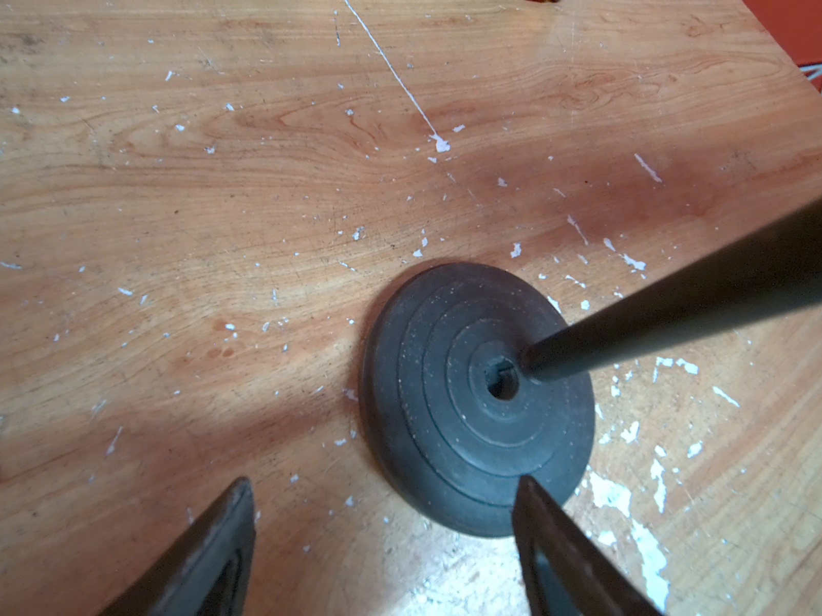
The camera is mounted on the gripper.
<question>In the tool frame, what's the up/down move from the current aim to the thin black metal pole? Use a full sentence.</question>
<answer>Measured in the wrist cam image, the thin black metal pole's vertical distance from the end effector's aim line is 42 millimeters up.</answer>
<question>how far till the fingertips are even with the thin black metal pole
Use a full sentence.</question>
<answer>The thin black metal pole lies ahead of the gripper tips, along the gripper axis, by 13 millimeters.</answer>
<question>Where does the thin black metal pole sit laterally compared with the fingertips? Use a full sentence.</question>
<answer>To line the gripper up with the thin black metal pole, it needs to move 62 millimeters right.</answer>
